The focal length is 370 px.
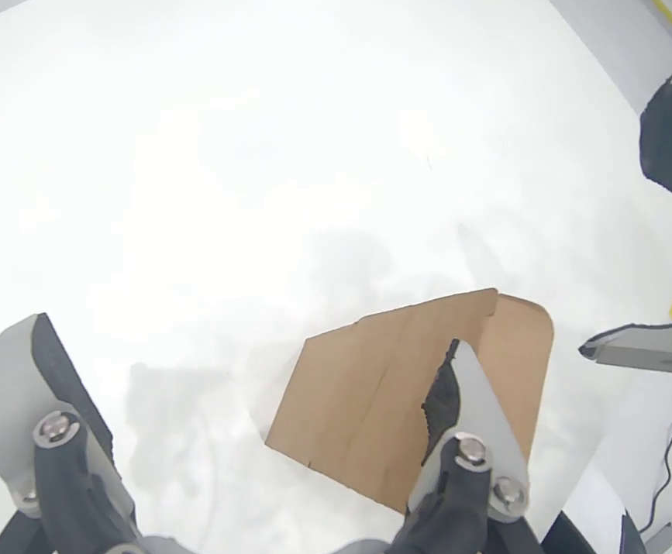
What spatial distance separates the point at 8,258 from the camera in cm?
19.8

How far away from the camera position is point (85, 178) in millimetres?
233

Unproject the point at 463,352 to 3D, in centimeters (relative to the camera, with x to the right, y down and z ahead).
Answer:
(3.8, 2.2, 11.6)

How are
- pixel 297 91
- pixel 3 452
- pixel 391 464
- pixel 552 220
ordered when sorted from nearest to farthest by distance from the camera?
pixel 3 452, pixel 391 464, pixel 297 91, pixel 552 220

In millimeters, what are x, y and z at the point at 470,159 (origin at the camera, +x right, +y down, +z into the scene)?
(126, -110, 395)

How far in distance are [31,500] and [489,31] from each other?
1.849 ft

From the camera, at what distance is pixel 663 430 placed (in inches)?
51.00

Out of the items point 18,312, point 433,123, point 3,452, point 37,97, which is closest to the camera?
point 3,452

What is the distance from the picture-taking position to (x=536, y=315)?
5.72 inches

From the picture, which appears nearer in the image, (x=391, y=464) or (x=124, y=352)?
(x=391, y=464)

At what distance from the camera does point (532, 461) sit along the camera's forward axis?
0.329 metres

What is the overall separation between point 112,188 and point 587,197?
473 millimetres

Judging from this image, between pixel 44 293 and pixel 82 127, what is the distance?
0.122m

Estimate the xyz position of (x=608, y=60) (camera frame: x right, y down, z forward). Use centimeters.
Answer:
(118.9, -94.9, 188.4)

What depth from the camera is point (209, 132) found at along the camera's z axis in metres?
0.283

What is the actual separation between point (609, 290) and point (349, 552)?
1.530 ft

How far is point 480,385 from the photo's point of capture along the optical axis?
10.5 centimetres

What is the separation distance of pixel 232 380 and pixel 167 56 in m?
0.253

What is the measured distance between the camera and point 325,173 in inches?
12.53

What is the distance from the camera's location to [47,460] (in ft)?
0.200

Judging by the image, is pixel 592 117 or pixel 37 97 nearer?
pixel 37 97

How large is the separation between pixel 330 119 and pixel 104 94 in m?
0.179

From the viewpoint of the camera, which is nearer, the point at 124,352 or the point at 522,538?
the point at 522,538
